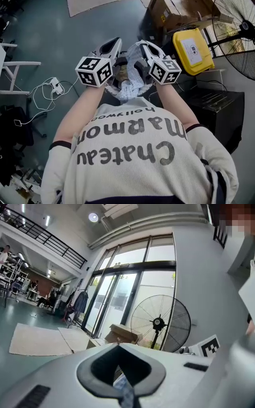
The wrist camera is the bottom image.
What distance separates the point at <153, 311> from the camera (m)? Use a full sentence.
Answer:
From where the picture was taken, the point at <153, 311> is about 1.031 m away.
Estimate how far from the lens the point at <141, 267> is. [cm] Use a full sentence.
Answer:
The distance between the lens and the point at <141, 267> is 206.2 cm.
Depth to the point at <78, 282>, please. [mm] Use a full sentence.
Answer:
Seen from the camera, the point at <78, 282> lies at a depth of 3237 mm.
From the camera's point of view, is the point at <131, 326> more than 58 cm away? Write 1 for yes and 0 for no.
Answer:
1
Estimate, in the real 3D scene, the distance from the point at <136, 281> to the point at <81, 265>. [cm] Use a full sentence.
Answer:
The distance separating the point at <136, 281> and the point at <81, 265> is roughly 378.8 cm.
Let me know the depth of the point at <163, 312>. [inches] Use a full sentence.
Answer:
From the viewpoint of this photo, the point at <163, 312> is 38.1 in away.
